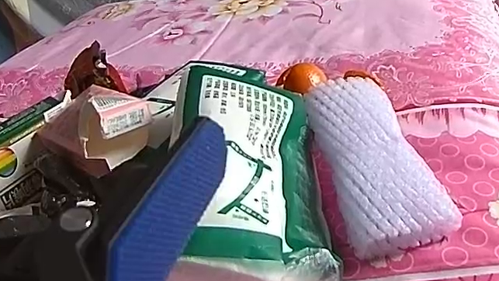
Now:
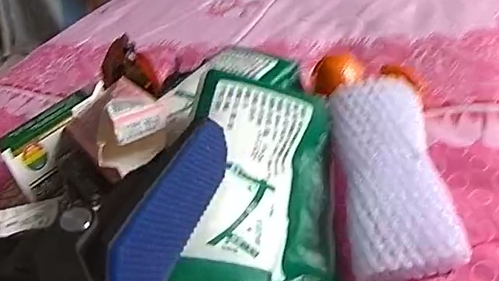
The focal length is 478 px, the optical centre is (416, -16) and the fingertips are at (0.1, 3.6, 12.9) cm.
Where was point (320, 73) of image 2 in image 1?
[287, 80]
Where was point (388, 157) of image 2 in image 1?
[370, 141]
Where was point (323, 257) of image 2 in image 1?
[319, 235]
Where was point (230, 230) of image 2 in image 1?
[238, 200]
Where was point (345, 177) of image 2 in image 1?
[330, 163]
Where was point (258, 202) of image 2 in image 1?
[259, 178]
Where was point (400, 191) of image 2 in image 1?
[387, 168]
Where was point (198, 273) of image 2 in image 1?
[212, 243]
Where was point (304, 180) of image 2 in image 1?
[291, 167]
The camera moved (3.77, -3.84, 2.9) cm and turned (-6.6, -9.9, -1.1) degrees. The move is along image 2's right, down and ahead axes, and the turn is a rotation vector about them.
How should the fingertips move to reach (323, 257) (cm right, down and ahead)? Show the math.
In image 1: (319, 235)
Lens distortion: too large to triangulate
Depth by eye ~ 22.6 cm
Right of the camera ~ -5.1 cm
Down from the camera ~ 14.8 cm
From the fingertips = (right, down, depth) - fingertips = (-5.1, 14.8, 22.6) - (0.1, 3.6, 12.9) = (-5.2, 11.2, 9.7) cm
Is that point where the fingertips would close? no
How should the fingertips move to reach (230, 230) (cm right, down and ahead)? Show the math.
In image 1: (238, 200)
Lens distortion: too large to triangulate
Depth by eye ~ 18.9 cm
Right of the camera ~ -8.7 cm
Down from the camera ~ 11.5 cm
From the fingertips = (right, down, depth) - fingertips = (-8.7, 11.5, 18.9) - (0.1, 3.6, 12.9) = (-8.8, 7.9, 6.0) cm
Is that point where the fingertips would close? no
